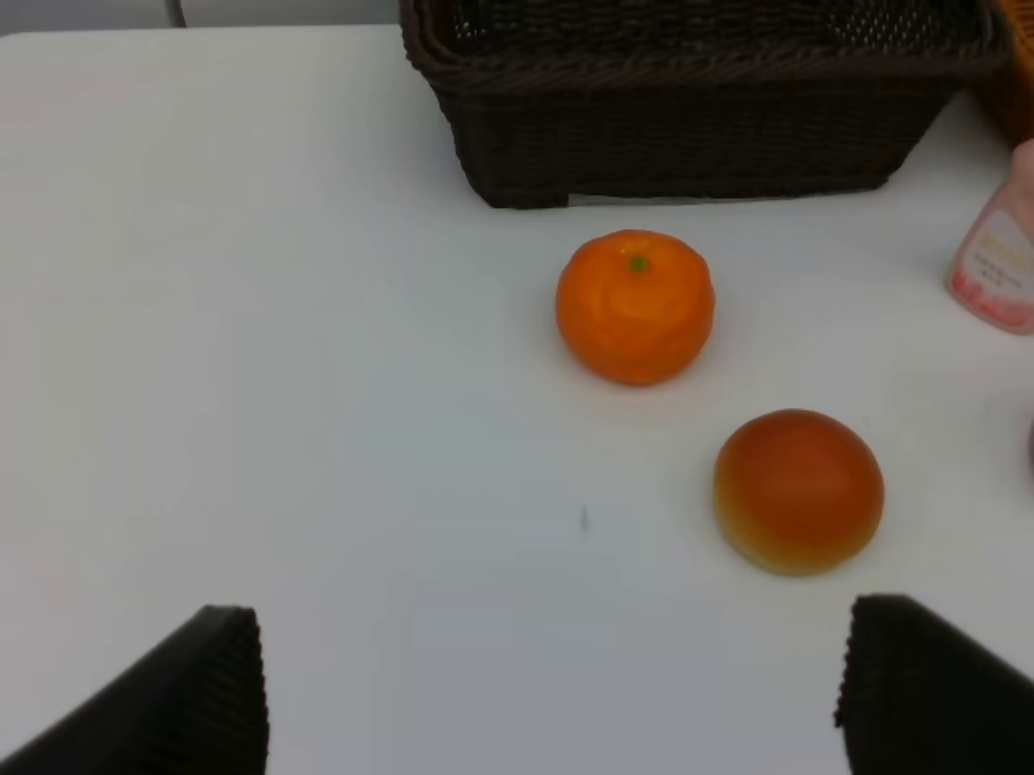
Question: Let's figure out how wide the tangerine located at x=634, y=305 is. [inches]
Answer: About 2.7 inches.

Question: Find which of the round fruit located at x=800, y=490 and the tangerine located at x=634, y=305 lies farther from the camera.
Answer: The tangerine.

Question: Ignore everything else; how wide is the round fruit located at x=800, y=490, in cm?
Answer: About 6.0 centimetres.

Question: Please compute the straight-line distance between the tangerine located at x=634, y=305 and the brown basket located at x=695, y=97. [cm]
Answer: About 10.6 centimetres.

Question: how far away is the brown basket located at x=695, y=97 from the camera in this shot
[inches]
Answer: About 17.4 inches.

